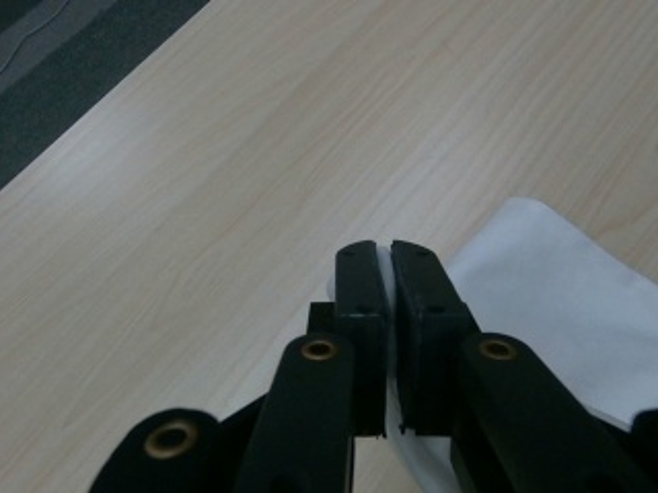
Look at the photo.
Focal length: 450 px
the depth at the spot at pixel (79, 450)? [millimeters]
Around 261 millimeters

Can you tell how far the spot at pixel (648, 395) is from the camera? [millimeters]
Around 209 millimeters

depth of the spot at pixel (130, 153)
[millimeters]
Around 329 millimeters

Order the spot at pixel (118, 270) and the spot at pixel (582, 278) by distance to the camera: which is closest?
The spot at pixel (582, 278)

Find the depth of the spot at pixel (517, 216). [millimeters]
Around 262 millimeters

What's the depth to the spot at pixel (554, 366)? [millimeters]
Around 220 millimeters

